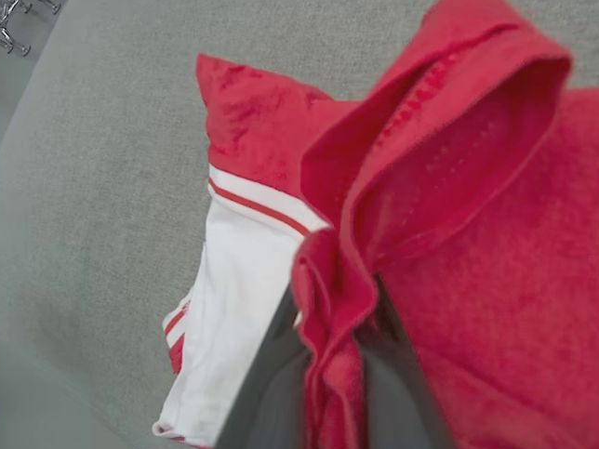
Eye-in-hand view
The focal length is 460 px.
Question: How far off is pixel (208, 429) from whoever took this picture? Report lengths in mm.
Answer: 197 mm

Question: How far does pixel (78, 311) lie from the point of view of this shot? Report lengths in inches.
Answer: 13.6 in

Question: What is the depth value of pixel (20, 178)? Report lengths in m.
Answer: 0.460 m

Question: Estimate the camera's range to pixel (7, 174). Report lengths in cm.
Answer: 48.6 cm

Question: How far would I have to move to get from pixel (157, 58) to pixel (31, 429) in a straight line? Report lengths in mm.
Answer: 1068 mm

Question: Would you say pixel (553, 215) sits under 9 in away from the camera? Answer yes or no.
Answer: Yes

